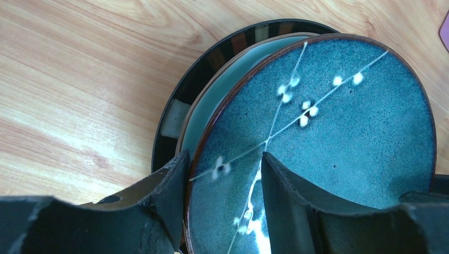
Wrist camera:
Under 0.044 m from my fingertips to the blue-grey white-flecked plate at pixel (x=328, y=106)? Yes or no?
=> No
